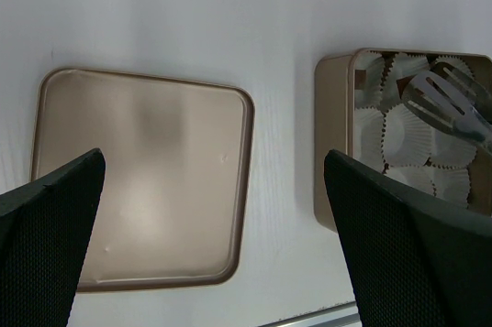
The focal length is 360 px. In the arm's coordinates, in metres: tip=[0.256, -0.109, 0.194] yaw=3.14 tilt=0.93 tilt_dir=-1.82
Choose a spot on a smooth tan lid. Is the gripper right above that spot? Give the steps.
Smooth tan lid: at (173, 138)
Spot straight below the gripper: (153, 139)
Error right in the picture ≈ 0.018 m
Error up in the picture ≈ 0.001 m
Picture right, in the arm's axes = (cos(yaw), sin(yaw)) = (cos(3.14), sin(3.14)) = (-1.000, 0.002)
Picture up, in the arm's axes = (-sin(yaw), cos(yaw)) = (-0.002, -1.000)
Move = error right × picture right + error up × picture up = 0.018 × (-1.000, 0.002) + 0.001 × (-0.002, -1.000) = (-0.018, -0.001) m
New position = tip + move = (0.256, -0.109) + (-0.018, -0.001) = (0.238, -0.110) m
Length of the move = √((-0.018)² + (-0.001)²) = 0.018 m
Lined up (within 0.02 m)? 0.018 < 0.02, so yes
